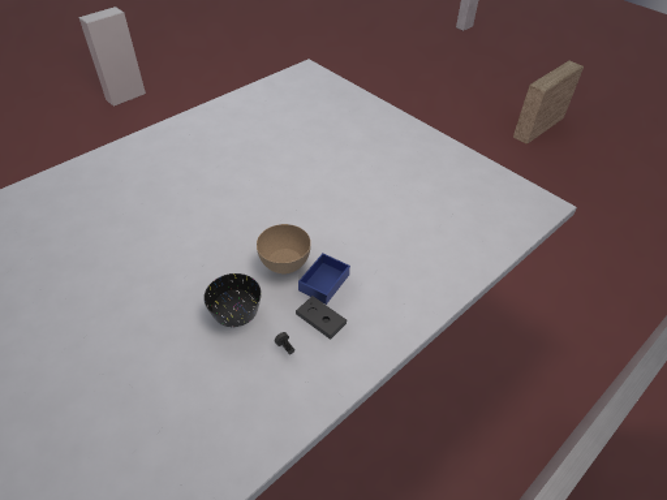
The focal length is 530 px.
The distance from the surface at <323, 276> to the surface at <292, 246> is 115mm.
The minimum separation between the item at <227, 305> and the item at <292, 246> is 48mm.
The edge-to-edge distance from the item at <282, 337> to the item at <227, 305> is 74mm.
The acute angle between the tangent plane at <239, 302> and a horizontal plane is 0 deg.
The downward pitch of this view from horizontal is 47 deg.
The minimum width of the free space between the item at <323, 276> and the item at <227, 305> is 87mm.
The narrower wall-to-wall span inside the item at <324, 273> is 68mm.
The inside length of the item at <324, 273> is 96mm.
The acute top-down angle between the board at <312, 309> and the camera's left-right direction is 40 deg.
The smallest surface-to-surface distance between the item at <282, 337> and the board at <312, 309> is 57mm.
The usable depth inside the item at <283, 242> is 61mm.
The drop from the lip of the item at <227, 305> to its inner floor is 44mm.
